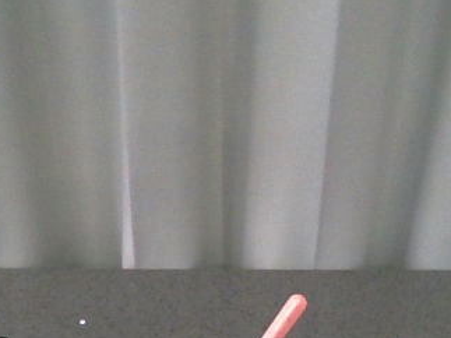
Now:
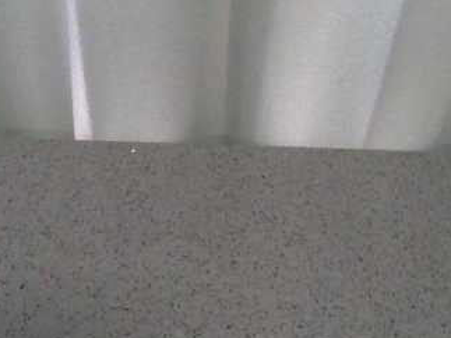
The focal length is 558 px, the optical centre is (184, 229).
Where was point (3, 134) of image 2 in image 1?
[73, 265]
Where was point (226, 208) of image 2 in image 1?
[224, 308]
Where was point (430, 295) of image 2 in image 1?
out of view
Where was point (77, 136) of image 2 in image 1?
[124, 265]
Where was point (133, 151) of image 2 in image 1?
[162, 275]
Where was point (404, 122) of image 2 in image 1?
[338, 250]
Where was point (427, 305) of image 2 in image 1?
out of view
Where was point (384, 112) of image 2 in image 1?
[324, 245]
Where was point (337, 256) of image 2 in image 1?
[293, 335]
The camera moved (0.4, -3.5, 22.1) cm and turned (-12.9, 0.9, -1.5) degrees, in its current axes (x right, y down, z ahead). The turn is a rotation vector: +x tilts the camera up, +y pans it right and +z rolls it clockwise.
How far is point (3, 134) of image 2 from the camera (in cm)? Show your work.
In image 1: (73, 265)
Lens distortion: small
Corrected for the turn = (73, 265) rotated by (12.9, -0.9, 1.5) degrees = (63, 135)
Shift in x = 63 - 3 = 60 px
Pixels from centre = 63 - 184 = -121 px
Depth = (focal length * move right - pixels from centre * move ahead) / shift = (558 * 0.4 - (-121) * 22.1) / 60 = (223.2 - (-2674.1)) / 60 = 2897.3 / 60 = 48.3 cm
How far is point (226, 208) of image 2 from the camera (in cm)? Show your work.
In image 1: (224, 308)
Lens distortion: small
Corrected for the turn = (224, 308) rotated by (12.9, -0.9, 1.5) degrees = (215, 183)
Shift in y = 183 - 208 = -25 px
Pixels from centre = 183 - 229 = -46 px
Depth = (focal length * move down - pixels from centre * move ahead) / shift = (558 * (-3.5) - (-46) * 22.1) / (-25) = (-1953 - (-1016.6)) / (-25) = -936.4 / (-25) = 37.5 cm
